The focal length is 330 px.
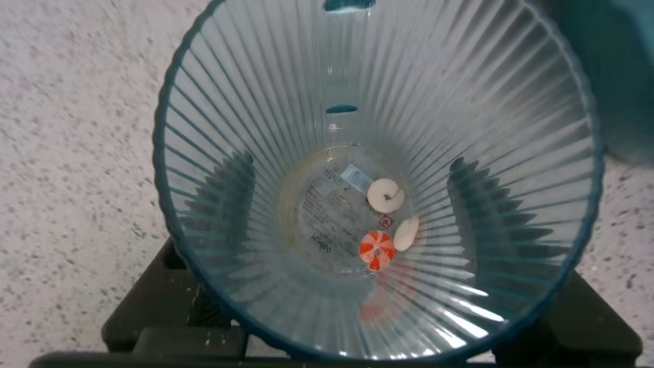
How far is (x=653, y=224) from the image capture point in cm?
16.9

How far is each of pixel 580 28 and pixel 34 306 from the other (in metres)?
0.313

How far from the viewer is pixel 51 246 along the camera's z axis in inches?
7.85

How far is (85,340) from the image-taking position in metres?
0.186

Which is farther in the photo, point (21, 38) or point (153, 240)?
point (21, 38)

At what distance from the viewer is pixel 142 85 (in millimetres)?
216

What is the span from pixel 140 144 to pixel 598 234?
0.873 ft

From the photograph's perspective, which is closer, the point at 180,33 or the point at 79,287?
the point at 79,287

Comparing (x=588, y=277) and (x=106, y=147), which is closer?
(x=588, y=277)

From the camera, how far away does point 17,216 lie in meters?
0.206

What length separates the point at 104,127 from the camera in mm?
212

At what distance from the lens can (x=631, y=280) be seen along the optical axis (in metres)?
0.165

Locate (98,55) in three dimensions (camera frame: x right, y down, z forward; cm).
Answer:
(-15.2, -8.7, 22.4)

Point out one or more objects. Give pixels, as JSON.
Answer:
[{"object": "ribbed cup", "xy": [255, 122]}]

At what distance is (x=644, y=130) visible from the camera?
0.442 feet

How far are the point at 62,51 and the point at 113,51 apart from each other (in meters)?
0.039

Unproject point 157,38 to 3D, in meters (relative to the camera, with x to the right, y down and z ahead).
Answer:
(-0.110, -0.098, 0.222)

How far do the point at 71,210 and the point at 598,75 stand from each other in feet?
0.937
